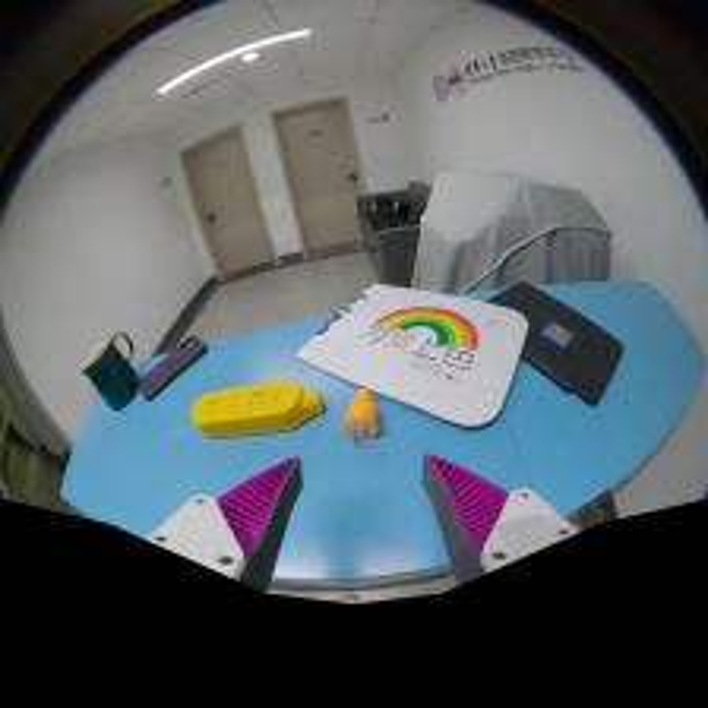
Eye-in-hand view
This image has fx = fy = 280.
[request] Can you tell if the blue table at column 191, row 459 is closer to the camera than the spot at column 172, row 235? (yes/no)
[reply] yes
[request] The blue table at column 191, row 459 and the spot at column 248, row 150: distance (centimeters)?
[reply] around 354.9 cm
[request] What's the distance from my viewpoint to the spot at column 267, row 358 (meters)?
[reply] around 0.422 m
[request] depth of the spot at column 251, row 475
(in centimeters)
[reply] around 26.5 cm
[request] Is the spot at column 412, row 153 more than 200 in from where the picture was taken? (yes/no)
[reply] no
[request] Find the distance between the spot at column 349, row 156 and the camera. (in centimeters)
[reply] around 274.0 cm
